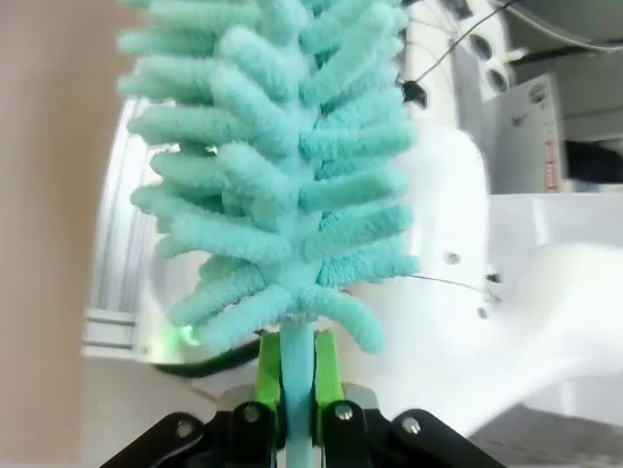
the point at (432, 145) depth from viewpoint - 11.2 inches
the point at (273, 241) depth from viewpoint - 3.6 inches
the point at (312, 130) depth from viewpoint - 3.5 inches
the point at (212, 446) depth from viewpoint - 3.4 inches
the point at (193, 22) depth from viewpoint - 3.2 inches
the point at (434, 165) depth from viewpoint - 11.0 inches
